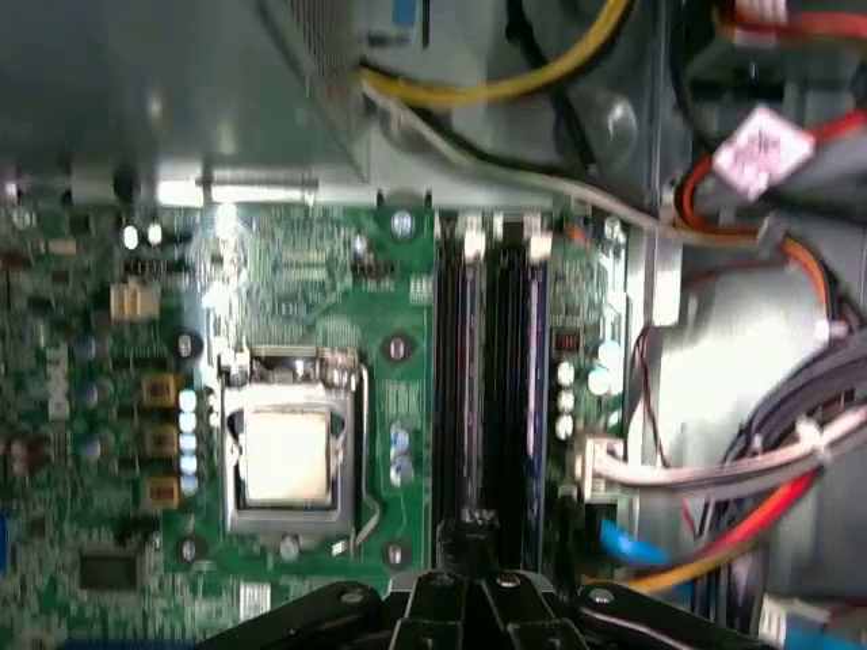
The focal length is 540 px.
Let's figure out how wide the square processor socket @ 287,443 is.
Options: 6.3 cm | 3.1 cm
3.1 cm
